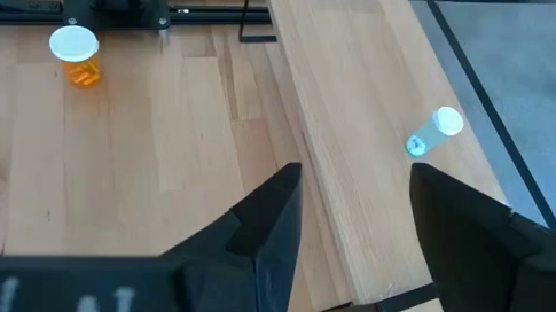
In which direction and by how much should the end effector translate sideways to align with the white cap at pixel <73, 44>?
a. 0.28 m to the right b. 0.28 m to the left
b. 0.28 m to the left
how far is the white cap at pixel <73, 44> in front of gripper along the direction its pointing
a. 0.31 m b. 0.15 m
a. 0.31 m
